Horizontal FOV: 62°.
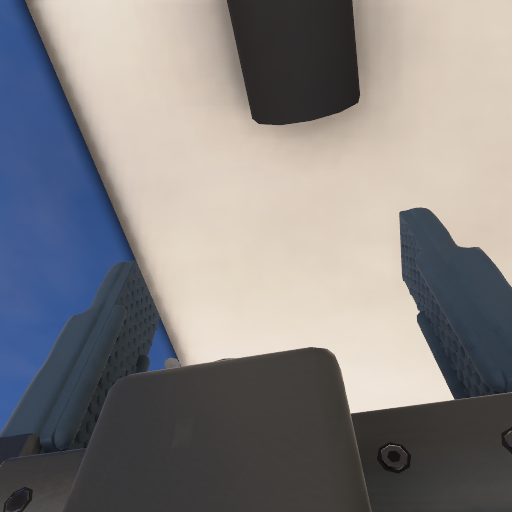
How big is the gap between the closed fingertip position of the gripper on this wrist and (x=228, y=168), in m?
0.068

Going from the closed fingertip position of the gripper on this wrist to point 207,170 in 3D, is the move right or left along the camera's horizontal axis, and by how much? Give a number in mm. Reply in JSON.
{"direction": "left", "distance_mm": 29}

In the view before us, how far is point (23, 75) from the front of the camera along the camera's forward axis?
174mm

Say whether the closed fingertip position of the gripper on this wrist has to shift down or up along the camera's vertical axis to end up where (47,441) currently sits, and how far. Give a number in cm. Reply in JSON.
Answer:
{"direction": "down", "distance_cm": 3.6}

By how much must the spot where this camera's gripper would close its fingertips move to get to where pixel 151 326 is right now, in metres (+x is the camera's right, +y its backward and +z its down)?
(-0.045, -0.002, 0.022)

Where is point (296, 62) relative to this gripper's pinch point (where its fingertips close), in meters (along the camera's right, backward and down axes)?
(0.008, 0.015, -0.070)

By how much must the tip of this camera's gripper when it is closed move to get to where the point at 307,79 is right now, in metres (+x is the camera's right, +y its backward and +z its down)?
(0.012, 0.012, -0.065)

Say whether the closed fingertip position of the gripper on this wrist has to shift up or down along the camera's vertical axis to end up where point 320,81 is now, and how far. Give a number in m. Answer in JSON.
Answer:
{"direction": "up", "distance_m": 0.065}

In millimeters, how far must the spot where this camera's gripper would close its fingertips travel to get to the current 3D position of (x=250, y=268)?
76

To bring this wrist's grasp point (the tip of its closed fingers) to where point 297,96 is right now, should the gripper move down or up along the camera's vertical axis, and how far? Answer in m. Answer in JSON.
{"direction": "up", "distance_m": 0.061}

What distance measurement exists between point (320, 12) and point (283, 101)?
3.0 cm

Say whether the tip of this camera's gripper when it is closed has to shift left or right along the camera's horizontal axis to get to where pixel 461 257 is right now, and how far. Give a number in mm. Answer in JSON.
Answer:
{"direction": "right", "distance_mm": 50}

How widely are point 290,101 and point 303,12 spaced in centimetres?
2.8

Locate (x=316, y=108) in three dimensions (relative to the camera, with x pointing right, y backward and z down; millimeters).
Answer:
(22, -151, -53)

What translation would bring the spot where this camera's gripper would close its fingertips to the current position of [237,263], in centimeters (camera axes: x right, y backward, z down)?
(-1.5, -7.4, 0.0)

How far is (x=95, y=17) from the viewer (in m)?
0.171

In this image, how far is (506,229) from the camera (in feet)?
0.721

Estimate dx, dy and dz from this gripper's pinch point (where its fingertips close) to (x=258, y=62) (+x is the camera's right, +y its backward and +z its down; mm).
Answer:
(-4, 9, -72)

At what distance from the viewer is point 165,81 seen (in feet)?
0.603

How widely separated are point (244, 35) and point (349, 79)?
0.040 m
